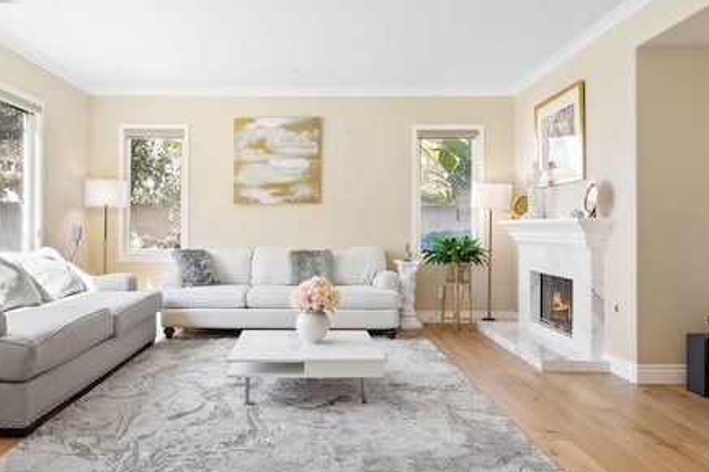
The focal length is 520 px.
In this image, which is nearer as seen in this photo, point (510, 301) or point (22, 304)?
point (22, 304)

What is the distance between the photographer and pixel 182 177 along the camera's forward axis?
19.2ft

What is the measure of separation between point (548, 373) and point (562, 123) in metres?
2.25

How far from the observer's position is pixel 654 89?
12.4ft

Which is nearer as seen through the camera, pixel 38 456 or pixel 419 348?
pixel 38 456

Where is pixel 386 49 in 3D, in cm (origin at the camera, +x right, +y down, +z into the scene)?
(27, -166, 461)

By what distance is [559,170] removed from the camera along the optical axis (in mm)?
4882

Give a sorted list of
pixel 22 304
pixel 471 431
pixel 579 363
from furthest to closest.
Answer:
pixel 579 363, pixel 22 304, pixel 471 431

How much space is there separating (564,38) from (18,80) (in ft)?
15.6

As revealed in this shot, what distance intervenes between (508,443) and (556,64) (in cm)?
373

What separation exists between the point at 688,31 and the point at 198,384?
396 centimetres

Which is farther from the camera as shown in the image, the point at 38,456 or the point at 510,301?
the point at 510,301

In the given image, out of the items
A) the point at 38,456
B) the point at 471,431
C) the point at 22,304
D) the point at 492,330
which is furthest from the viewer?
the point at 492,330

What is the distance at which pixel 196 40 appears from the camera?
4.25m

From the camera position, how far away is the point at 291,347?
3353 mm

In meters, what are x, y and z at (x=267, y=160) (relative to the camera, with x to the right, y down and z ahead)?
(-1.02, -0.87, 5.88)

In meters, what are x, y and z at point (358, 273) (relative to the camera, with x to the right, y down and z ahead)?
(0.03, 0.41, 5.65)

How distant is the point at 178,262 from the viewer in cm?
526

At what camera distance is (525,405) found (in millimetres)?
3265

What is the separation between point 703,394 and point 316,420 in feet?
8.40

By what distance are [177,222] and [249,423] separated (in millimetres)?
3664

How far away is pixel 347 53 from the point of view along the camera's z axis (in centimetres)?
467

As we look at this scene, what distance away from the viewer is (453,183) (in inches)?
242
